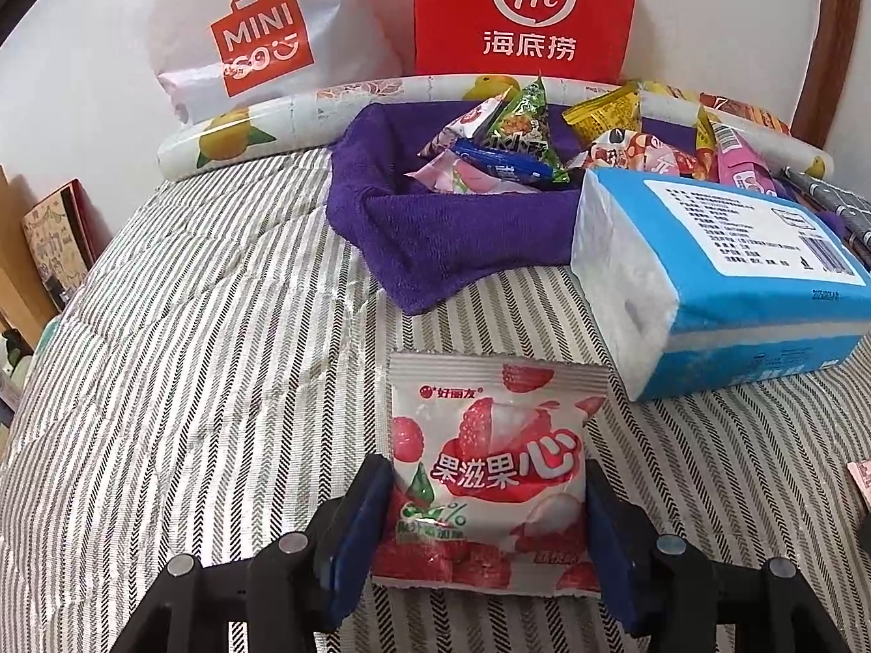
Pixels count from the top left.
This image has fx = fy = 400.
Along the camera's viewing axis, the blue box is 108 mm out.
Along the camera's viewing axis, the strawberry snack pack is 96 mm out.
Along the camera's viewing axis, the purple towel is 165 mm out.
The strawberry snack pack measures 50 mm across.
